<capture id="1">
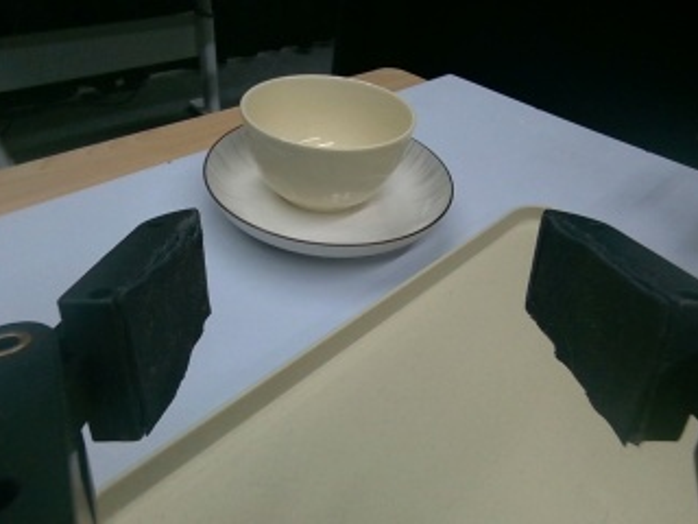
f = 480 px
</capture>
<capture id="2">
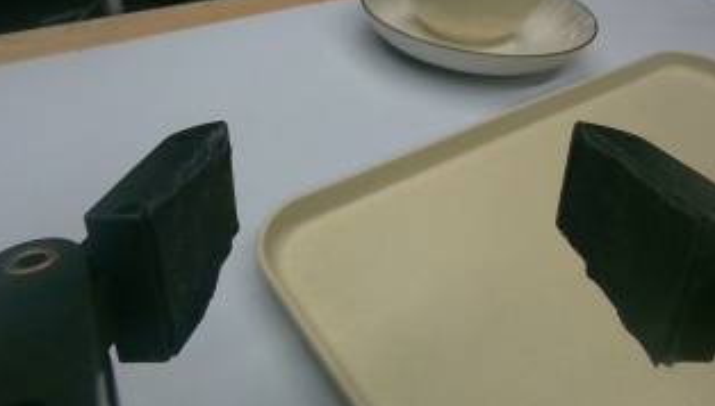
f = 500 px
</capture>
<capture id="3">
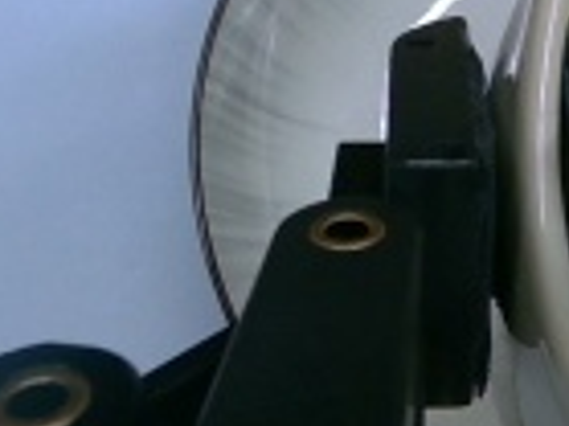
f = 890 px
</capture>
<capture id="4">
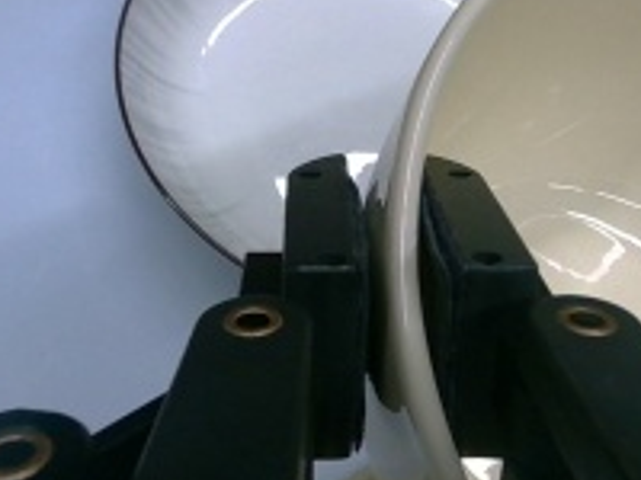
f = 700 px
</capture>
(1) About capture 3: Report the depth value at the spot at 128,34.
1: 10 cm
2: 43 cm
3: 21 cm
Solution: 3
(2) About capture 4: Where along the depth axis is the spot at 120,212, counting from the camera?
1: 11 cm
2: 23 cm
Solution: 2
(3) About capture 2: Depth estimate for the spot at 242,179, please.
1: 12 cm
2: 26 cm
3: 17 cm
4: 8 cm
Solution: 2
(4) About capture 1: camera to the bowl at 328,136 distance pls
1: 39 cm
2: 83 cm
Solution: 1
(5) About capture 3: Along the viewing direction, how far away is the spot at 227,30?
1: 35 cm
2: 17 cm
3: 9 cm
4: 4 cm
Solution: 2
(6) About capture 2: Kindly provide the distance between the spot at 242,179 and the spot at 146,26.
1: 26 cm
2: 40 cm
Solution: 1
